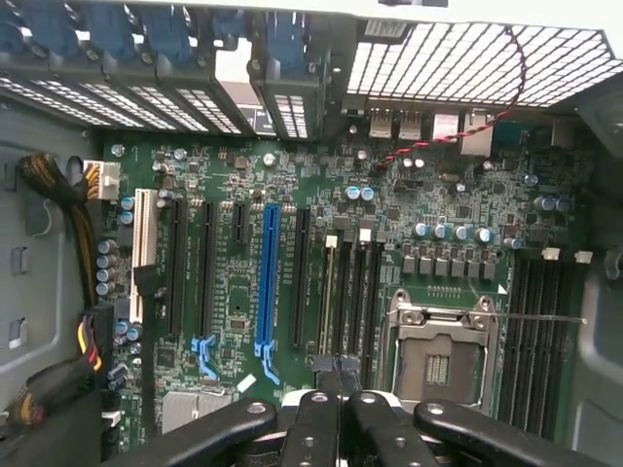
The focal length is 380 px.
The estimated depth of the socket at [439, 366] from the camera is 253 mm.
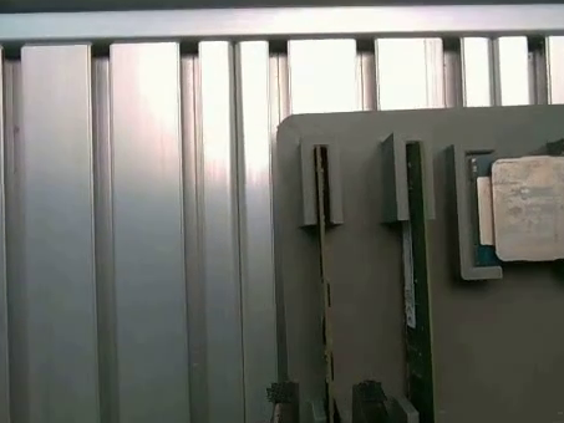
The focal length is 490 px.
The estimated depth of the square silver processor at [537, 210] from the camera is 200 mm.
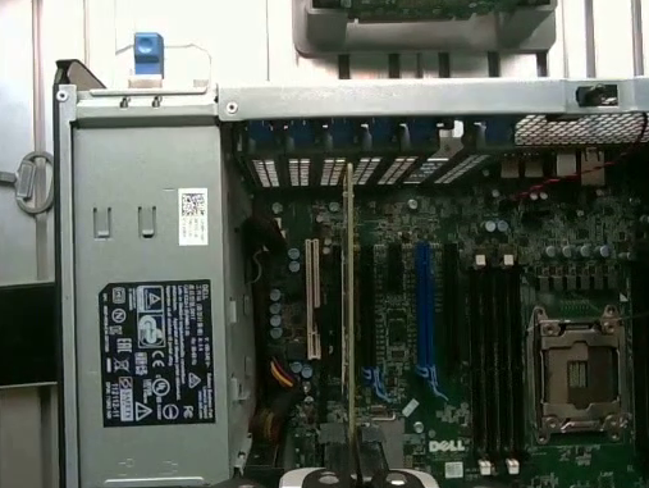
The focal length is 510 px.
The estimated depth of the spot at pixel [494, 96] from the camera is 231 mm.
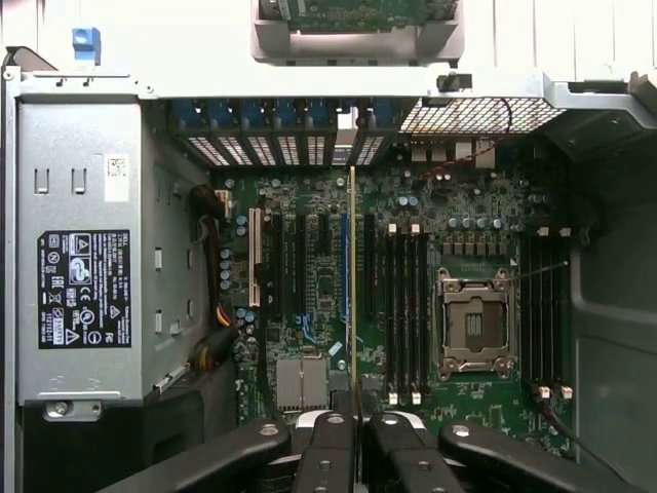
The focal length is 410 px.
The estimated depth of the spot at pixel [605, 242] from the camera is 334 mm.
